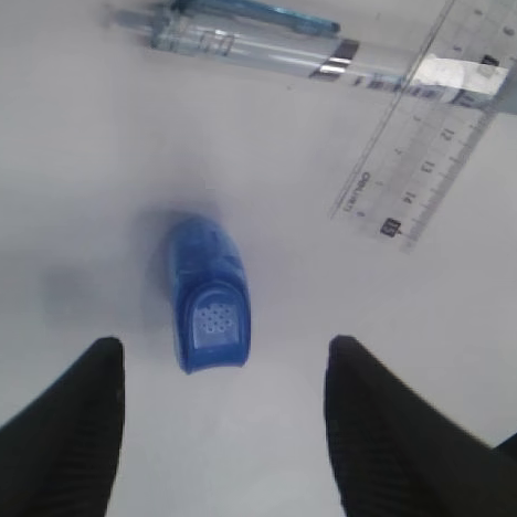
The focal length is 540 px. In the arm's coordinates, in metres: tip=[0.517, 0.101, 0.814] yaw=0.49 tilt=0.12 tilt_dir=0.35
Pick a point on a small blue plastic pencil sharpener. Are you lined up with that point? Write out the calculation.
Small blue plastic pencil sharpener: at (207, 307)
Spot straight below the gripper: (218, 339)
Offset right in the image ≈ -0.003 m
Offset up in the image ≈ 0.009 m
Image right, in the arm's axes = (cos(yaw), sin(yaw)) = (cos(0.49), sin(0.49)) = (0.882, 0.471)
Image up, in the arm's axes = (-sin(yaw), cos(yaw)) = (-0.471, 0.882)
Move = offset right * image right + offset up * image up = -0.003 * (0.882, 0.471) + 0.009 * (-0.471, 0.882) = (-0.007, 0.007) m
New position = tip + move = (0.517, 0.101) + (-0.007, 0.007) = (0.510, 0.108) m
Length of the move = sqrt((-0.007)^2 + 0.007^2) = 0.010 m
Lined up (within 0.02 m)? 0.010 < 0.02, so yes
